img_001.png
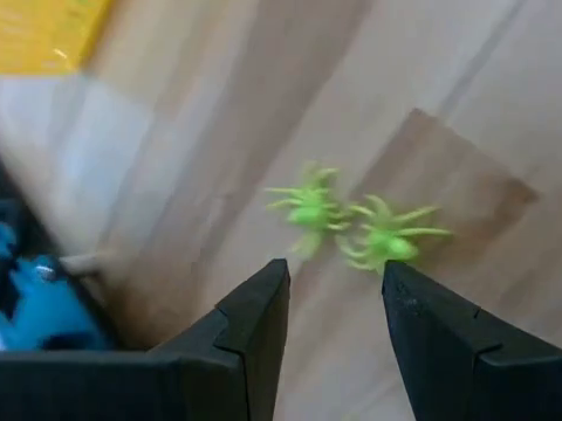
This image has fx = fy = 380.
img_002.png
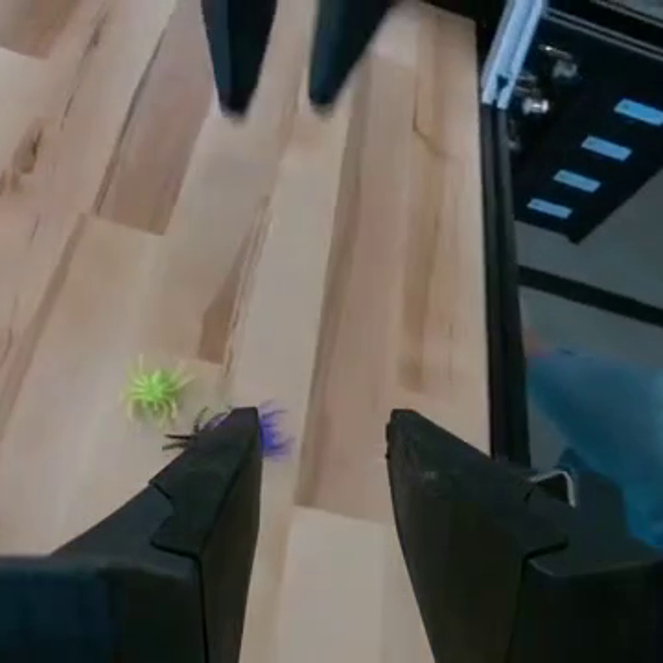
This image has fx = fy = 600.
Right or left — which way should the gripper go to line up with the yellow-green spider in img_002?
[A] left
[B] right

[A] left

